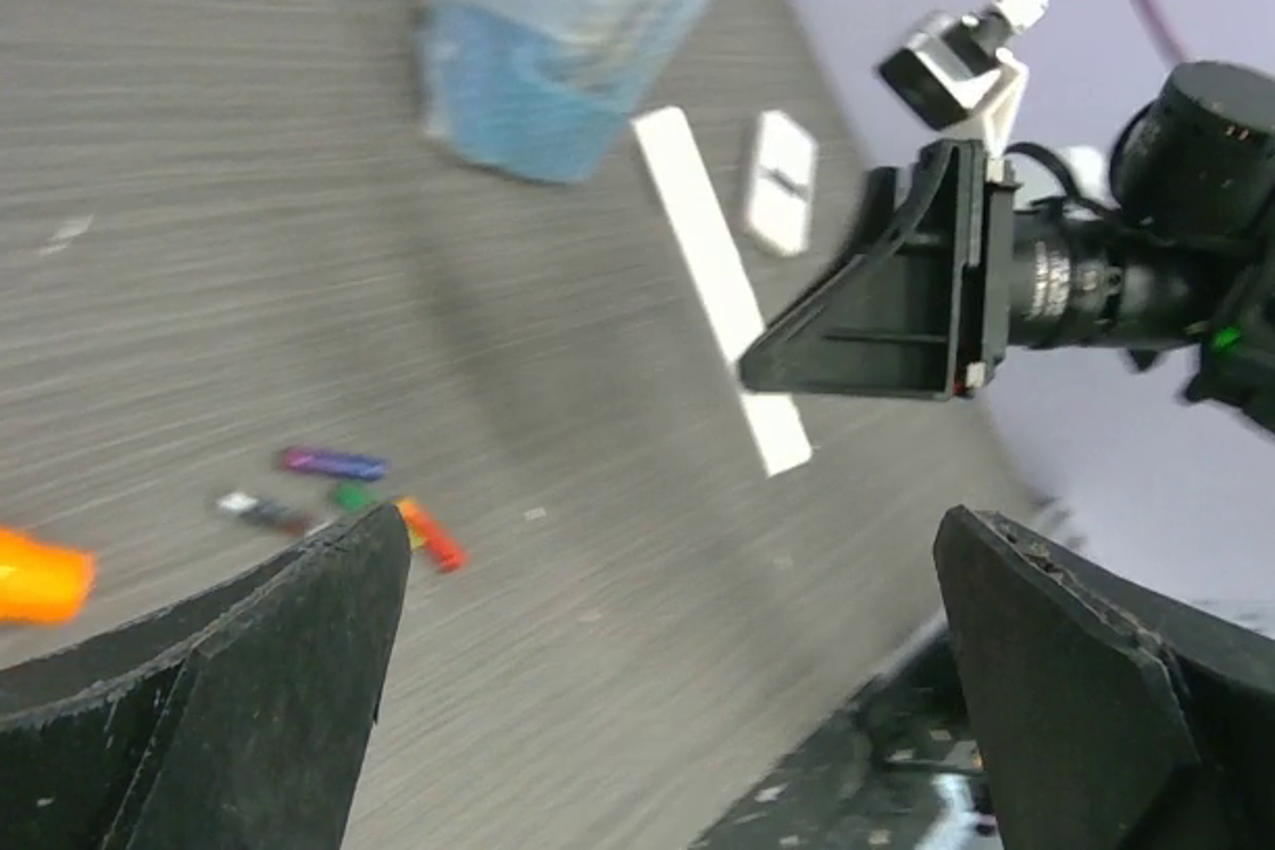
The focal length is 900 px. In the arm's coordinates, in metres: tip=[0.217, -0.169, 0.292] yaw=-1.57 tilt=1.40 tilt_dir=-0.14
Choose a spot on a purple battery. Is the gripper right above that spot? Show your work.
Purple battery: pixel (309, 461)
Going straight down, the gripper lands at: (207, 717)
Error right in the picture ≈ 0.014 m
Error up in the picture ≈ 0.108 m
Picture right, in the arm's axes = (cos(yaw), sin(yaw)) = (cos(-1.57), sin(-1.57)) = (0.001, -1.000)
Picture up, in the arm's axes = (-sin(yaw), cos(yaw)) = (1.000, 0.001)
Move = error right × picture right + error up × picture up = 0.014 × (0.001, -1.000) + 0.108 × (1.000, 0.001) = (0.108, -0.014) m
Goal = tip + move = (0.217, -0.169) + (0.108, -0.014) = (0.325, -0.183) m
Distance to move = √(0.108² + (-0.014)²) = 0.109 m
Lined up (within 0.02 m)? 0.109 ≥ 0.02, so no
